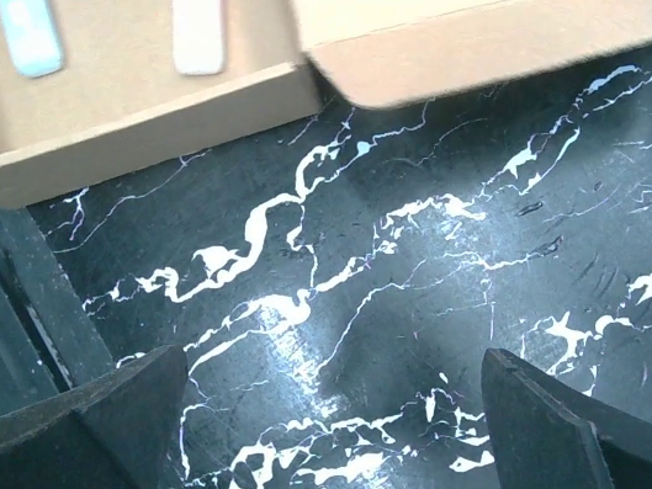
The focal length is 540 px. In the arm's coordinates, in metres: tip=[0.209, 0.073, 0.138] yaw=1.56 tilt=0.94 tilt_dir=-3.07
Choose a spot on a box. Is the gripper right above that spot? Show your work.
Box: at (9, 138)
Where the gripper would land: (366, 346)
Gap right in the image ≈ -0.199 m
Gap up in the image ≈ 0.117 m
Image right, in the arm's axes = (cos(yaw), sin(yaw)) = (cos(1.56), sin(1.56)) = (0.011, 1.000)
Image up, in the arm's axes = (-sin(yaw), cos(yaw)) = (-1.000, 0.011)
Move = gap right × image right + gap up × image up = -0.199 × (0.011, 1.000) + 0.117 × (-1.000, 0.011) = (-0.119, -0.198) m
Goal = tip + move = (0.209, 0.073) + (-0.119, -0.198) = (0.090, -0.125) m
Length of the move = √((-0.119)² + (-0.198)²) = 0.231 m
Lined up (within 0.02 m)? 0.231 ≥ 0.02, so no
